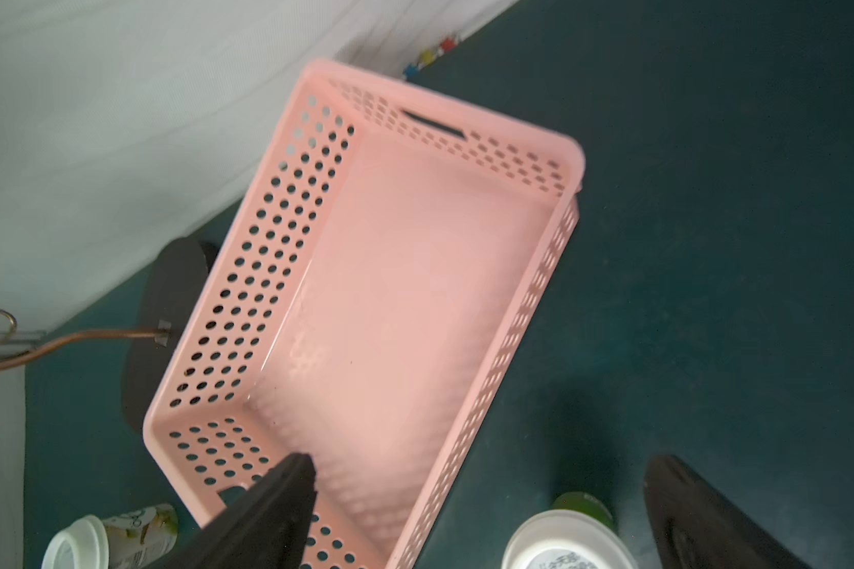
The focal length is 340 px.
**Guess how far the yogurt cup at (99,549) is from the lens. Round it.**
Estimated at 0.32 metres.

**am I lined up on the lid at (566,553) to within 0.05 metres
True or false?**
false

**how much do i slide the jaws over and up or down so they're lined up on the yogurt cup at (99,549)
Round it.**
The offset is 0.34 metres to the left and 0.26 metres down.

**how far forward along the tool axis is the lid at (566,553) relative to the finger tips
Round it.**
About 0.04 metres.

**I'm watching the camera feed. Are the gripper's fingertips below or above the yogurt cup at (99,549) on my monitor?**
The gripper's fingertips appear above the yogurt cup at (99,549) in the image.

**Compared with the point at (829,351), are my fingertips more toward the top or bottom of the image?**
The fingertips are nearer the bottom of the image than the point at (829,351).

